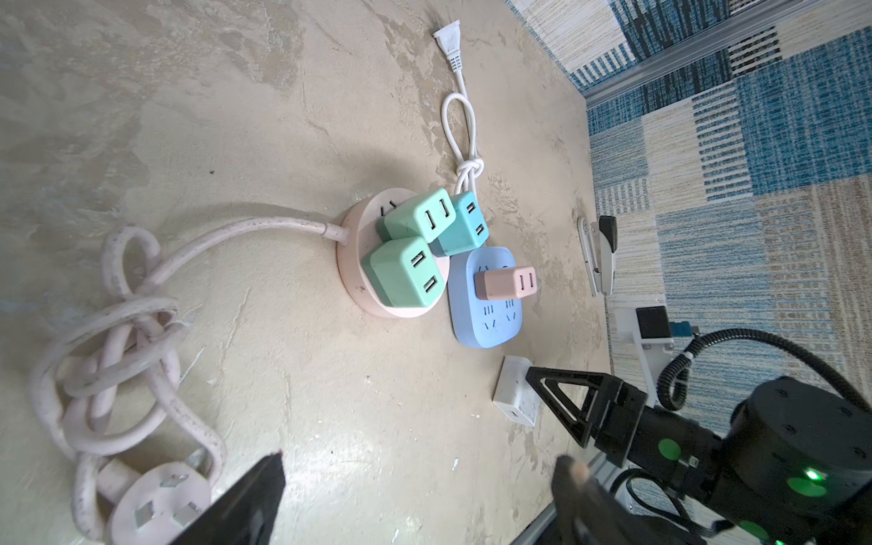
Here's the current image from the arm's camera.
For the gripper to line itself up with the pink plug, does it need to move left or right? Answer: right
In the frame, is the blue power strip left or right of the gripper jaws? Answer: right
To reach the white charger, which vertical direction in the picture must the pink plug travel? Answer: down
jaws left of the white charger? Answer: yep
